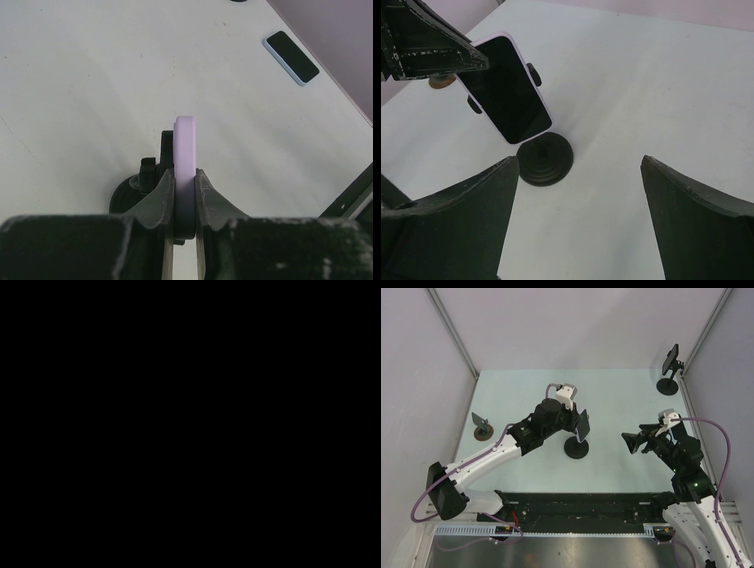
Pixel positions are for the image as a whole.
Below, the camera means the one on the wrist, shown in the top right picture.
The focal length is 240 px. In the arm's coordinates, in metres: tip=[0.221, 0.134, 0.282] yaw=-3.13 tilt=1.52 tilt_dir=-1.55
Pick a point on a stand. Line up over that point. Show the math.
Stand: at (544, 160)
Where the gripper would land: (618, 247)
Error right in the picture ≈ -0.121 m
Error up in the picture ≈ 0.151 m
Picture right, in the arm's axes = (cos(yaw), sin(yaw)) = (cos(-3.13), sin(-3.13)) = (-1.000, -0.012)
Picture up, in the arm's axes = (-sin(yaw), cos(yaw)) = (0.012, -1.000)
Move = error right · picture right + error up · picture up = -0.121 · (-1.000, -0.012) + 0.151 · (0.012, -1.000) = (0.123, -0.150) m
Goal = tip + move = (0.221, 0.134) + (0.123, -0.150) = (0.344, -0.016) m
Length of the move = √(0.123² + (-0.150)²) = 0.194 m
Lined up before moving (within 0.02 m)? 0.194 ≥ 0.02, so no
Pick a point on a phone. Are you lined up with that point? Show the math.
Phone: at (504, 88)
Where the gripper would land: (618, 247)
Error right in the picture ≈ -0.104 m
Error up in the picture ≈ 0.141 m
Picture right, in the arm's axes = (cos(yaw), sin(yaw)) = (cos(-3.13), sin(-3.13)) = (-1.000, -0.012)
Picture up, in the arm's axes = (-sin(yaw), cos(yaw)) = (0.012, -1.000)
Move = error right · picture right + error up · picture up = -0.104 · (-1.000, -0.012) + 0.141 · (0.012, -1.000) = (0.106, -0.140) m
Goal = tip + move = (0.221, 0.134) + (0.106, -0.140) = (0.327, -0.006) m
Length of the move = √(0.106² + (-0.140)²) = 0.176 m
Lined up (within 0.02 m)? 0.176 ≥ 0.02, so no
